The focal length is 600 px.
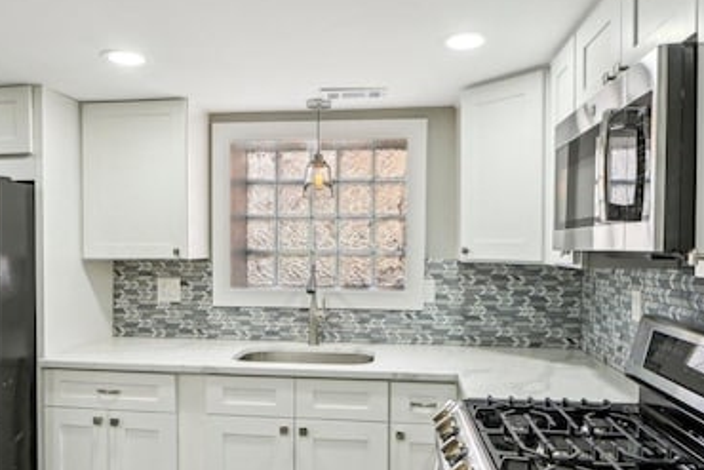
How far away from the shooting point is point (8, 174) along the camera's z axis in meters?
2.60

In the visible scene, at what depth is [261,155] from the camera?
326 centimetres

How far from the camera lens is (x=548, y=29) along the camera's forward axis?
2044 millimetres

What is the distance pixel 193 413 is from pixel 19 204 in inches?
45.7

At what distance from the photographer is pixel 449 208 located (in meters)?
3.10

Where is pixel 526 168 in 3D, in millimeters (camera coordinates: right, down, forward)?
(702, -265, 2489)

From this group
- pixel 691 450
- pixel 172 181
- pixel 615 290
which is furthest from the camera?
pixel 172 181

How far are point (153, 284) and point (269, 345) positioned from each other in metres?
0.74

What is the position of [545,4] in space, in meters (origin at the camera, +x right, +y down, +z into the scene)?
(0.57, -0.68, 1.85)

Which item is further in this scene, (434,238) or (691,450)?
(434,238)

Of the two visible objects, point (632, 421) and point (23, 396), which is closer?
point (632, 421)

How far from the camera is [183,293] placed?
319 centimetres

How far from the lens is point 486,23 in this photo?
200cm

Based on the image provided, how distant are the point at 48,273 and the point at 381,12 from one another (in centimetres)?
184

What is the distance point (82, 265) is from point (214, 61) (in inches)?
51.5

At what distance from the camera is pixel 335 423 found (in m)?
2.41

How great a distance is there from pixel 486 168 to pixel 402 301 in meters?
0.84

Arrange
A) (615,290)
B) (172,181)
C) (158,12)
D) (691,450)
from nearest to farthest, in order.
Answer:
(691,450) → (158,12) → (615,290) → (172,181)

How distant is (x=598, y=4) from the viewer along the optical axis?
1802 mm

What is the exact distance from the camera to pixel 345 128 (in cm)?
316

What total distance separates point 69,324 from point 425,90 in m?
2.01

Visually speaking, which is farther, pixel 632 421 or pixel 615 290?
pixel 615 290

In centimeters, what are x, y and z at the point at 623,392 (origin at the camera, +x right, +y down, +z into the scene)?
(94, 55, 210)
